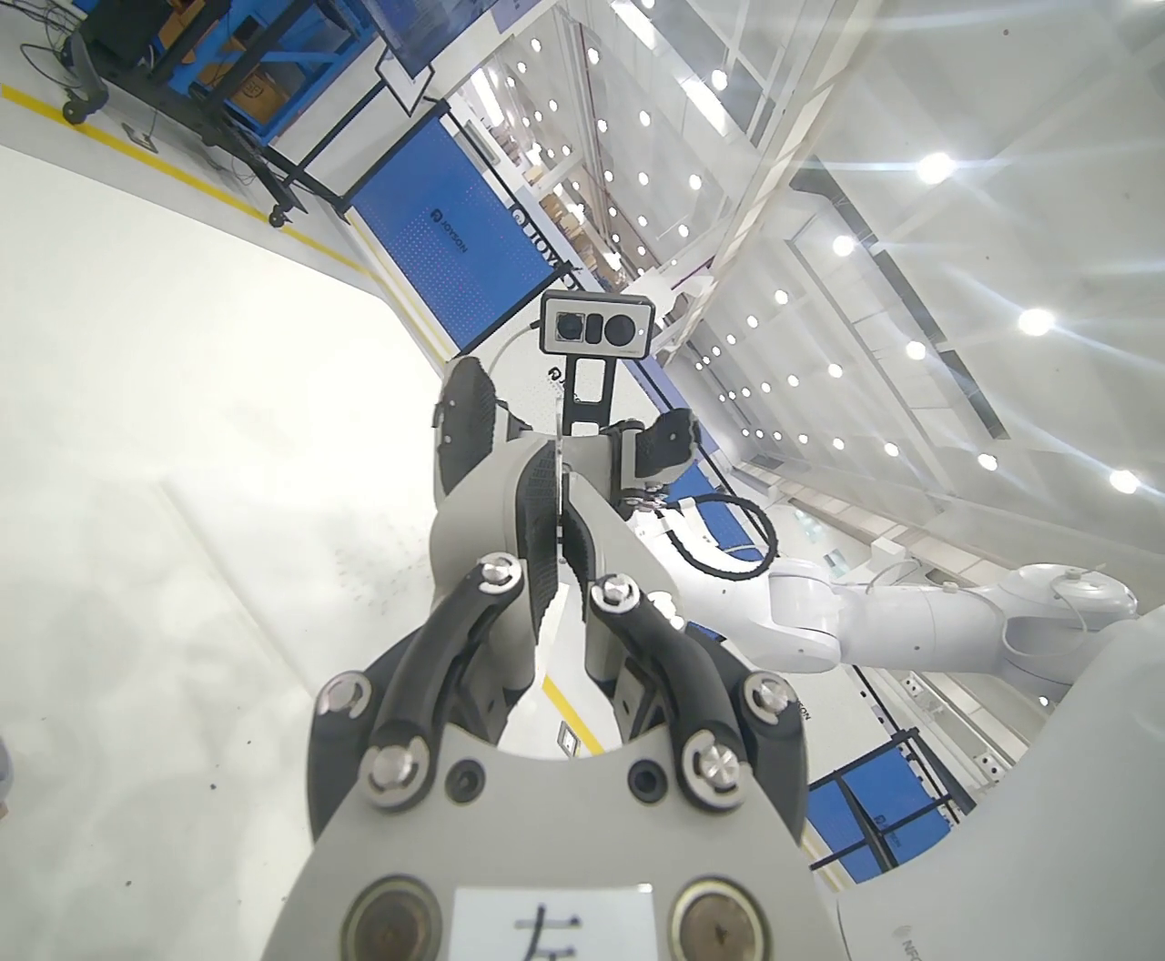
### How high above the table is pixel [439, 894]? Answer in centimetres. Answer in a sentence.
It's 18.9 cm up.

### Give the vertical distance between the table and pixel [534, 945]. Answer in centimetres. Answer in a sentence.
Its height is 19.7 cm.

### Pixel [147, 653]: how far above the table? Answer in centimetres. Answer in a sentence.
Its height is 0.0 cm.

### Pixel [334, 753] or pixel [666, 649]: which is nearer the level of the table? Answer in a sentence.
It's pixel [334, 753].

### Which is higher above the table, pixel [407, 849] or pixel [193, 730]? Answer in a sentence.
It's pixel [407, 849].

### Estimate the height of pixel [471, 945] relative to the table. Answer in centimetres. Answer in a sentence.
It's 19.1 cm up.

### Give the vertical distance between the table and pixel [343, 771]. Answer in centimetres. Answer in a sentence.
It's 17.2 cm up.

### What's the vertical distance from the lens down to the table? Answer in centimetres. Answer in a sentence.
The camera is at 23.8 cm.

